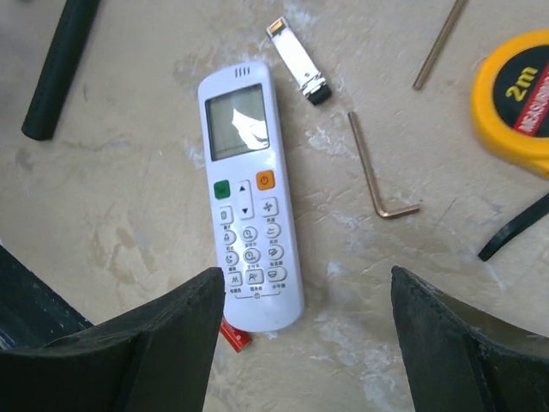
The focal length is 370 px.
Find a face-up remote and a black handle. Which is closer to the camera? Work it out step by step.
Face-up remote: pixel (257, 257), depth ≈ 19.6 cm
Black handle: pixel (55, 87), depth ≈ 26.3 cm
Depths: 19.6 < 26.3
Answer: face-up remote
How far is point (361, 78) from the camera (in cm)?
20.2
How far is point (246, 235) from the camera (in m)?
0.198
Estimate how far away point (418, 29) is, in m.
0.193
